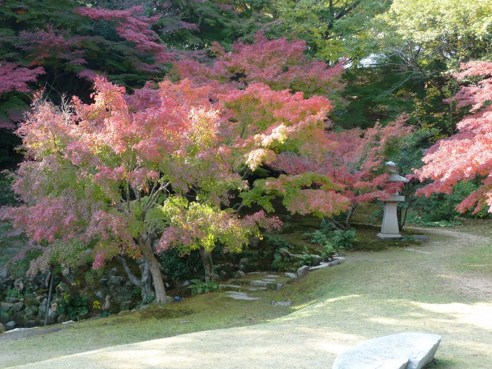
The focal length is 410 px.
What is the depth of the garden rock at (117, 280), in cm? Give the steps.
Endpoints: (109, 280), (123, 280)
Real span ≈ 34.3 cm
Span in the image = 123 − 109 = 14 px
Depth = focal length × real span ÷ span in the image = 410 × 34.3 ÷ 14 = 1004.5 cm
